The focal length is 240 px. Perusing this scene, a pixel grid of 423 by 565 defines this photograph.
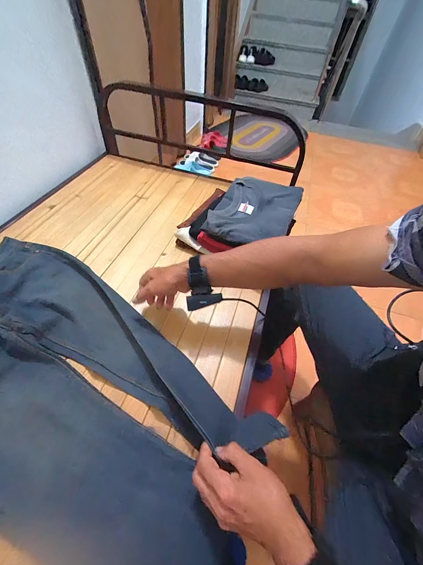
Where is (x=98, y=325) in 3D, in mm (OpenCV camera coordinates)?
(-250, 95, 523)

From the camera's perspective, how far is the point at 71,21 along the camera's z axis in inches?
28.14

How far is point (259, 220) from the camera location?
65.1 centimetres

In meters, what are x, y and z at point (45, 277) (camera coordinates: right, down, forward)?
(-0.406, -0.011, 0.581)

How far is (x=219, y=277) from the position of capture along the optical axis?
1.425ft

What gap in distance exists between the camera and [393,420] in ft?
1.19

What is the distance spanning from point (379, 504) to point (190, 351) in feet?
1.18

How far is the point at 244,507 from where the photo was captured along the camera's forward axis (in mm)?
278

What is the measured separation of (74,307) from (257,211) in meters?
0.54

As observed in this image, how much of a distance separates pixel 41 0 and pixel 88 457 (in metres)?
1.13

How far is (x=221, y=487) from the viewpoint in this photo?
29.0 centimetres

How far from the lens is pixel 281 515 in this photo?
0.27 metres

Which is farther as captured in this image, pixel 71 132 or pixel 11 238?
pixel 71 132

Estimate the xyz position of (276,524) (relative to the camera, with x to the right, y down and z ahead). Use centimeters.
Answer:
(7.3, 27.2, 26.8)

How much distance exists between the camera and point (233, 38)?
6.724 feet

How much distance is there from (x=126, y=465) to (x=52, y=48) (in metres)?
1.12

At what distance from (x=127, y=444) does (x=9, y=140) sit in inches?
37.71

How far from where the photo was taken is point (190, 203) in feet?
2.79

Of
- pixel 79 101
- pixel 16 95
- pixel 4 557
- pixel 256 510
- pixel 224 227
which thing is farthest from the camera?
pixel 79 101

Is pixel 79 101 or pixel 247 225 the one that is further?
pixel 79 101

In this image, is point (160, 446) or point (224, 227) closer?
point (160, 446)

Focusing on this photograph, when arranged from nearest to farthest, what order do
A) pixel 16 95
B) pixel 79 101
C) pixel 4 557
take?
pixel 4 557
pixel 16 95
pixel 79 101

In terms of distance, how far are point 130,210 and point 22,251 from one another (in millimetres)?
326
